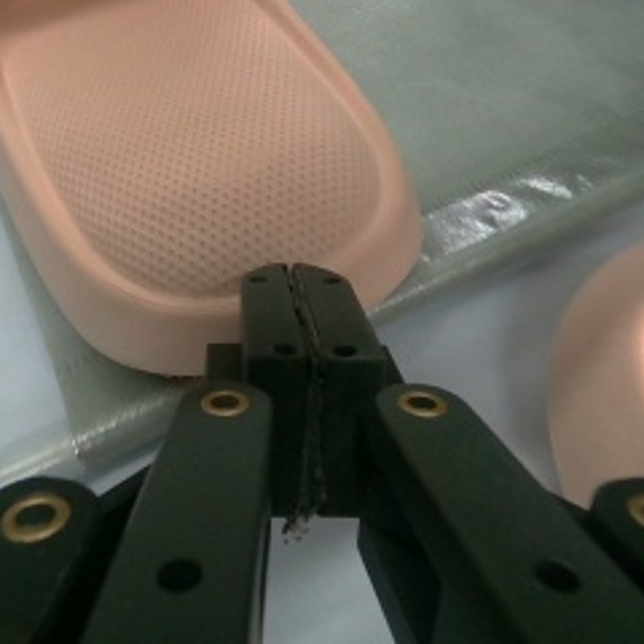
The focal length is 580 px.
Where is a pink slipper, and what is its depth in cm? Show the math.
Location: (194, 162)
Edge pixels: (10, 209), (351, 80)
Size in the image = sqrt((351 - 10)^2 + (209 - 80)^2) = 365 px
True size ≈ 8.6 cm
Distance = focal length * true size / size in the image = 580 * 8.6 / 365 = 13.7 cm
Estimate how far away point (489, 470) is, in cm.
6.3
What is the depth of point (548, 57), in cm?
18.5
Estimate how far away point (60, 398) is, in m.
0.134
